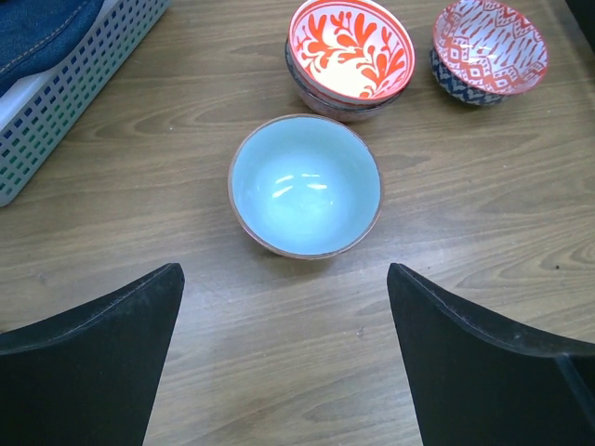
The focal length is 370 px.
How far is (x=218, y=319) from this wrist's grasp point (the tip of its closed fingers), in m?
0.173

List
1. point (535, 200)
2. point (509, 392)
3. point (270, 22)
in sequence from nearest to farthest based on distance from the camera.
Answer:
point (509, 392)
point (535, 200)
point (270, 22)

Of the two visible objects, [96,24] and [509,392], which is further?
[96,24]

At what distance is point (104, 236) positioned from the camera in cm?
31.1

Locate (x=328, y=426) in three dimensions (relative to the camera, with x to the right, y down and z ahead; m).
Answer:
(0.023, 0.158, 0.286)

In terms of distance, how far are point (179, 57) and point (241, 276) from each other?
237 millimetres

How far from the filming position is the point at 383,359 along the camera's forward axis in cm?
30.5

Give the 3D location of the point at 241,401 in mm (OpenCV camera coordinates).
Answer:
(-46, 137, 284)

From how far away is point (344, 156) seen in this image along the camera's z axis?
30.2 cm

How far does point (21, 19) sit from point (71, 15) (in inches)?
1.08

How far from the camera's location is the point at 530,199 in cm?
36.8

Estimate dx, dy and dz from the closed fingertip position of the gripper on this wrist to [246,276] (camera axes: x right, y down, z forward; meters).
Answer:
(-0.039, 0.023, 0.164)

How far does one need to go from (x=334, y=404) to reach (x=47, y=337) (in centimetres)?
25.8

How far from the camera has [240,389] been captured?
0.287 meters

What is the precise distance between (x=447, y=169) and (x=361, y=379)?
220 mm

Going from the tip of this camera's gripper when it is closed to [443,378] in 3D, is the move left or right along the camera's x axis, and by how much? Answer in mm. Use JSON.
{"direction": "right", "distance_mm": 44}

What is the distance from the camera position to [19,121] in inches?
9.90

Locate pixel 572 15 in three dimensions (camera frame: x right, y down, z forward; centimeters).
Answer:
(34.2, -26.7, 45.4)

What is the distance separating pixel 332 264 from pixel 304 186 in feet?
0.241

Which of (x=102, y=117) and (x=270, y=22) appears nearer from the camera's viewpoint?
(x=102, y=117)

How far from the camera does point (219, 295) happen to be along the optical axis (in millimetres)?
306

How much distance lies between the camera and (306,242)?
0.293 meters

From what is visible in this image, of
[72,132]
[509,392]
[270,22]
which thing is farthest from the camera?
[270,22]

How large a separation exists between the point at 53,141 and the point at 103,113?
0.177 ft

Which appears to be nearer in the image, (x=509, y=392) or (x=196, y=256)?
(x=509, y=392)

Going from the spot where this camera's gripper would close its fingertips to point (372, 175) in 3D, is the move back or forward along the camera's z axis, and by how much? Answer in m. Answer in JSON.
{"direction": "forward", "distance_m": 0.140}

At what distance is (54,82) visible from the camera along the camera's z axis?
0.871 feet
